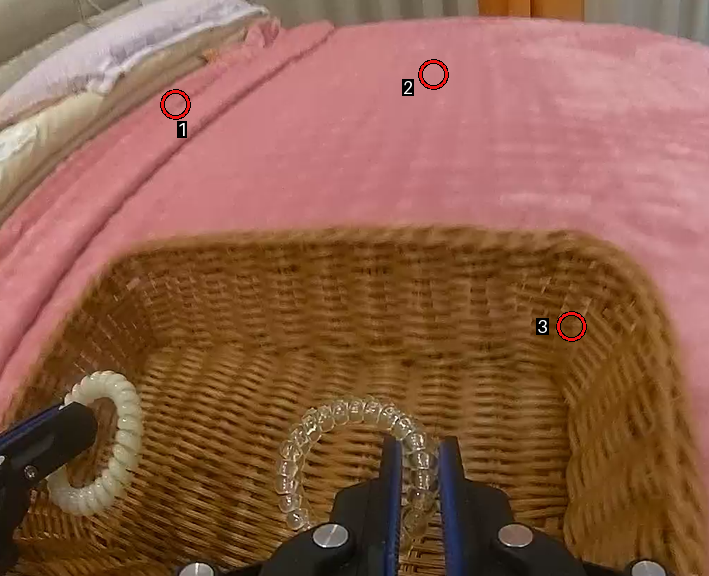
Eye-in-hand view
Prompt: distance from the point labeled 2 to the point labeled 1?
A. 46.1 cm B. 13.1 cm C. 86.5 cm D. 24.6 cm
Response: A.

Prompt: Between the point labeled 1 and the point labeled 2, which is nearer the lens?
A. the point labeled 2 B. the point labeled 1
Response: A.

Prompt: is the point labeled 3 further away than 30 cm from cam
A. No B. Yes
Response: A.

